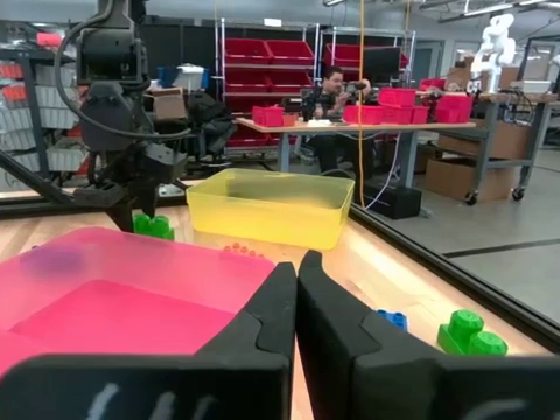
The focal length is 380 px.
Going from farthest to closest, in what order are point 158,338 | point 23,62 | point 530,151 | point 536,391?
point 530,151 > point 23,62 > point 158,338 > point 536,391

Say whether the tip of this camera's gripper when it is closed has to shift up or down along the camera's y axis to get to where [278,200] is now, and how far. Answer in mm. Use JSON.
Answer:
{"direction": "up", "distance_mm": 38}

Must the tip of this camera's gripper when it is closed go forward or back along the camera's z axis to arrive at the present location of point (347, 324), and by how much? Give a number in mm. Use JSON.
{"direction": "back", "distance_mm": 41}

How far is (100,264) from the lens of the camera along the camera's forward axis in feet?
1.487

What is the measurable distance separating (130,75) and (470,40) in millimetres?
5578

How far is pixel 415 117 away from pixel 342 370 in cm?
290.5

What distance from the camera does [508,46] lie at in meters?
2.981

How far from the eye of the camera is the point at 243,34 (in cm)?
438.4

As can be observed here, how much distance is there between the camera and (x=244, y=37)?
437.1 centimetres

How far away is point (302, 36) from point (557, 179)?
341.0 cm

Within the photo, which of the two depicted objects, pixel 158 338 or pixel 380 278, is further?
pixel 380 278

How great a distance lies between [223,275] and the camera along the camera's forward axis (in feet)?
1.305

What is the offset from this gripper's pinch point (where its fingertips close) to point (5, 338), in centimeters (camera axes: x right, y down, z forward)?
(-20.2, 7.4, 14.7)

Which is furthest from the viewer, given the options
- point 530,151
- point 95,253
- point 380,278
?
point 530,151

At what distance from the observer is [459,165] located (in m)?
3.620

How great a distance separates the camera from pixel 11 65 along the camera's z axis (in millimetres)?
2439

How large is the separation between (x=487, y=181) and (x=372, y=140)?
109.0 cm

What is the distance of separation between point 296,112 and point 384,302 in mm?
2741

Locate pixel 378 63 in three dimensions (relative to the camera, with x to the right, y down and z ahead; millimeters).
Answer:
(981, -1468, 3845)

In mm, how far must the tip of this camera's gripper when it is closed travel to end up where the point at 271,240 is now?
472

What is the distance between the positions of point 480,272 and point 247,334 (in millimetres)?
2650

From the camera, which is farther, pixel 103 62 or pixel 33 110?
pixel 33 110

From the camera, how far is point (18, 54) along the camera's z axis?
239.1 cm

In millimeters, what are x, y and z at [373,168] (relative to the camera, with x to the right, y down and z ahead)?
(914, -405, 3768)

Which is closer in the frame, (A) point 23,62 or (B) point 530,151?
(A) point 23,62

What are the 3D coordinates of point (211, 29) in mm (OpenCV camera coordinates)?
(-773, -2026, 4185)

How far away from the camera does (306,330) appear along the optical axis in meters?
0.086
